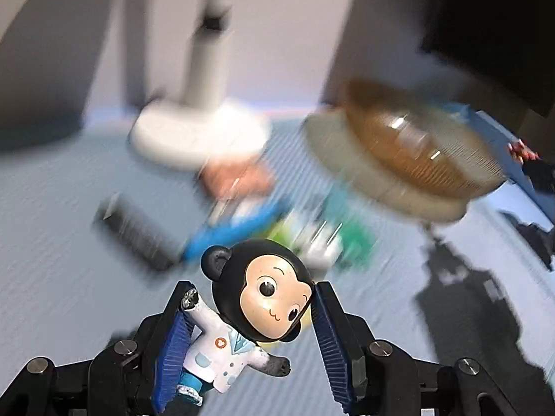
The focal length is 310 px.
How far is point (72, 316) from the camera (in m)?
0.175
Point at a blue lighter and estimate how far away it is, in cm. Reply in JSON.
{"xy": [235, 229], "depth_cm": 21.8}
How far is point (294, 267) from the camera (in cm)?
11.0
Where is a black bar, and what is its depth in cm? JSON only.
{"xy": [135, 234], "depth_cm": 22.9}
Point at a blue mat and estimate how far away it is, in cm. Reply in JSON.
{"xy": [5, 276], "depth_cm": 17.8}
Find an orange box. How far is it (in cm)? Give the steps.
Position in the image: (240, 179)
Edge pixels: (199, 182), (274, 176)
Span in the image = sqrt((274 - 199)**2 + (182 - 176)**2) = 75 px
Actual span ~ 7.3 cm
Depth = focal length * actual span / span in the image = 310 * 7.3 / 75 = 30.2 cm
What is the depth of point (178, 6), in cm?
31.7
